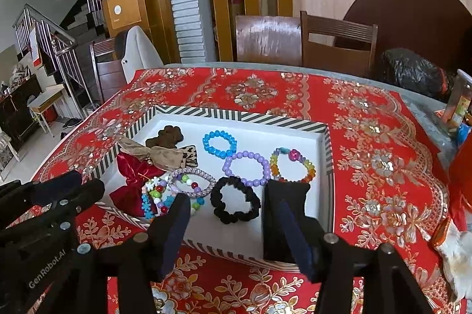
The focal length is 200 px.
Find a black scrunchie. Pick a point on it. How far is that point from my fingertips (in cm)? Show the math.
Where the fingertips would meet: pixel (235, 202), depth ≈ 12.9 cm
Black scrunchie: pixel (216, 198), depth ≈ 24.6 cm
Ahead = object depth - fingertip depth = 24.6 - 12.9 = 11.7 cm
Right of the fingertips ≈ -2.3 cm
Down from the fingertips ≈ 2.8 cm
Total distance = √(ahead² + right² + down²) = √(11.7² + (-2.3)² + 2.8²) = 12.2 cm
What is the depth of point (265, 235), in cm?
20.1
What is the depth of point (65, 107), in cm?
195.5
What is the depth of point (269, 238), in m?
0.191
